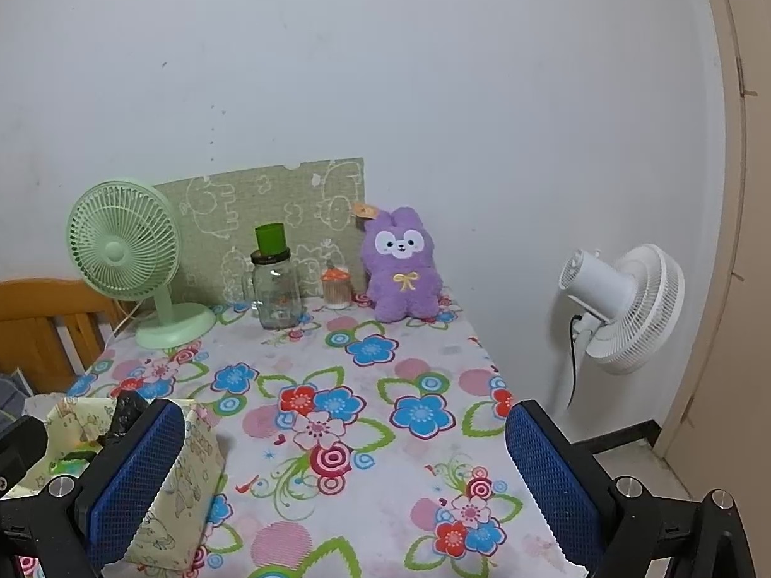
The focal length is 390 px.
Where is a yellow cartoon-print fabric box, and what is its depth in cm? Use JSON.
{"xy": [166, 542], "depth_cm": 23.9}
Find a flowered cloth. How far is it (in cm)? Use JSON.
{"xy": [376, 536], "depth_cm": 30.0}
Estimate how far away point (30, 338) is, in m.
0.828
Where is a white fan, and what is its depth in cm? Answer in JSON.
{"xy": [632, 300], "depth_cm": 60.8}
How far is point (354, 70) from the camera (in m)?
0.647
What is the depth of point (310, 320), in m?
0.714
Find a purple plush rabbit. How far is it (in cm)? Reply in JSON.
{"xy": [397, 248], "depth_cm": 68.4}
